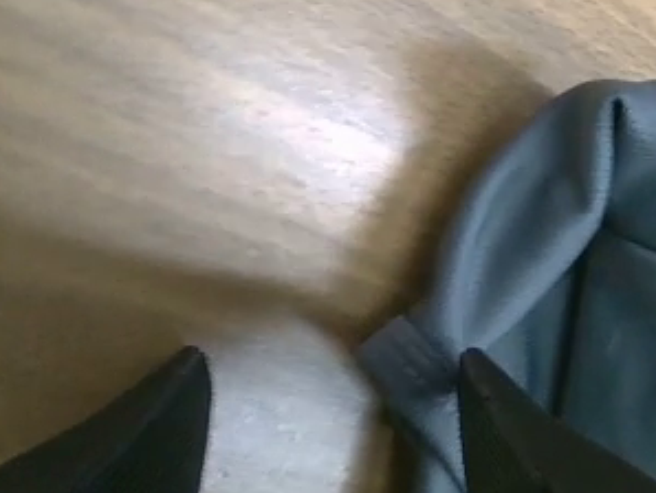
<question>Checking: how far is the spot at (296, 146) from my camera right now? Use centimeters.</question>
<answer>15.2</answer>
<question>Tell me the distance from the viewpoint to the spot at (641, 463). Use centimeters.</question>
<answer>17.6</answer>
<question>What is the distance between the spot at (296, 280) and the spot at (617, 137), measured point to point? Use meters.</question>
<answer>0.063</answer>
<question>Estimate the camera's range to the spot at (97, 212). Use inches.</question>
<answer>5.5</answer>
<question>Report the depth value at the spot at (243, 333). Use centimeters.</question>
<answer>15.6</answer>
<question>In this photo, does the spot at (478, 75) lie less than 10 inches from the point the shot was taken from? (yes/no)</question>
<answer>Yes</answer>
